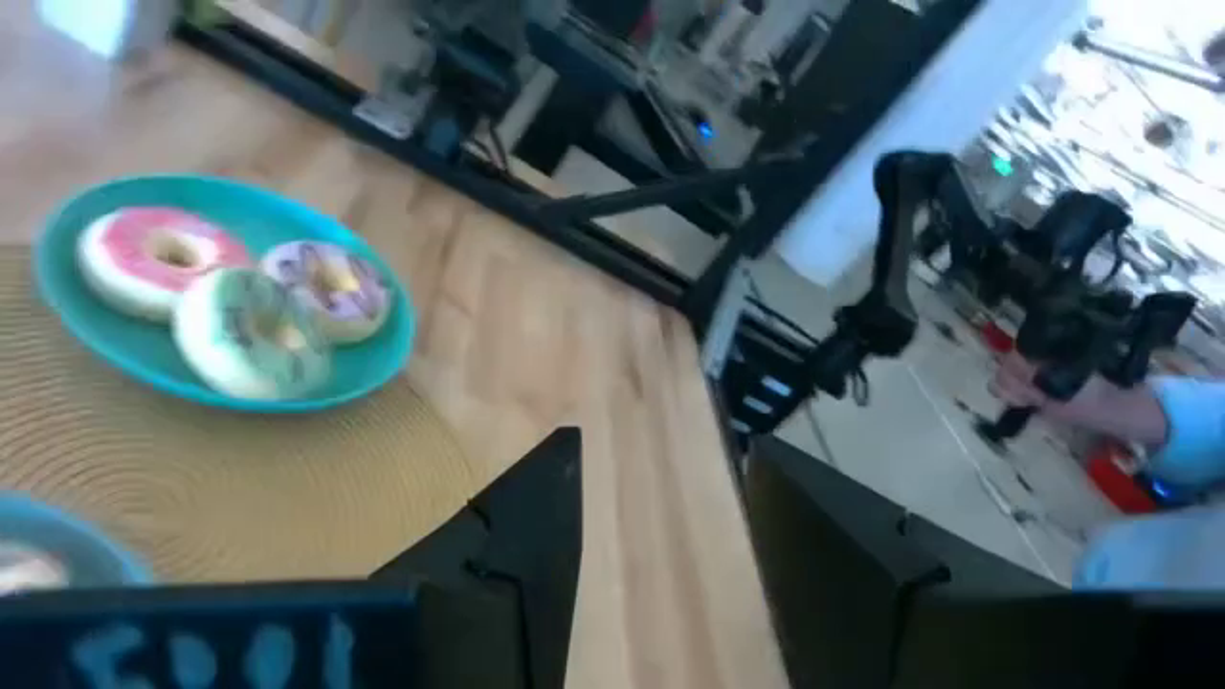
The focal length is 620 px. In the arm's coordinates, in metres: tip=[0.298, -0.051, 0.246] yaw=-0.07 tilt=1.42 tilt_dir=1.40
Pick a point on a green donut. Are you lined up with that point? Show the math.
Green donut: pixel (251, 335)
Spot straight below the gripper: below the image
Error right in the image ≈ -0.122 m
Error up in the image ≈ 0.195 m
Image right, in the arm's axes = (cos(yaw), sin(yaw)) = (cos(-0.07), sin(-0.07)) = (0.998, -0.070)
Image up, in the arm's axes = (-sin(yaw), cos(yaw)) = (0.070, 0.998)
Move = error right * image right + error up * image up = -0.122 * (0.998, -0.070) + 0.195 * (0.070, 0.998) = (-0.108, 0.203) m
New position = tip + move = (0.298, -0.051) + (-0.108, 0.203) = (0.190, 0.152) m
Distance to move = sqrt((-0.108)^2 + 0.203^2) = 0.230 m
Lined up (within 0.02 m)? 0.230 >= 0.02, so no
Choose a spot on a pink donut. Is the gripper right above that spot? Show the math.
Pink donut: pixel (157, 259)
Spot straight below the gripper: below the image
Error right in the image ≈ -0.190 m
Error up in the image ≈ 0.231 m
Image right, in the arm's axes = (cos(yaw), sin(yaw)) = (cos(-0.07), sin(-0.07)) = (0.998, -0.070)
Image up, in the arm's axes = (-sin(yaw), cos(yaw)) = (0.070, 0.998)
Move = error right * image right + error up * image up = -0.190 * (0.998, -0.070) + 0.231 * (0.070, 0.998) = (-0.173, 0.244) m
New position = tip + move = (0.298, -0.051) + (-0.173, 0.244) = (0.125, 0.193) m
Distance to move = sqrt((-0.173)^2 + 0.244^2) = 0.299 m
Lined up (within 0.02 m)? 0.299 >= 0.02, so no
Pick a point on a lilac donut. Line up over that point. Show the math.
Lilac donut: pixel (337, 284)
Spot straight below the gripper: below the image
Error right in the image ≈ -0.109 m
Error up in the image ≈ 0.285 m
Image right, in the arm's axes = (cos(yaw), sin(yaw)) = (cos(-0.07), sin(-0.07)) = (0.998, -0.070)
Image up, in the arm's axes = (-sin(yaw), cos(yaw)) = (0.070, 0.998)
Move = error right * image right + error up * image up = -0.109 * (0.998, -0.070) + 0.285 * (0.070, 0.998) = (-0.089, 0.292) m
New position = tip + move = (0.298, -0.051) + (-0.089, 0.292) = (0.209, 0.241) m
Distance to move = sqrt((-0.089)^2 + 0.292^2) = 0.305 m
Lined up before the move (within 0.02 m)? 0.305 >= 0.02, so no
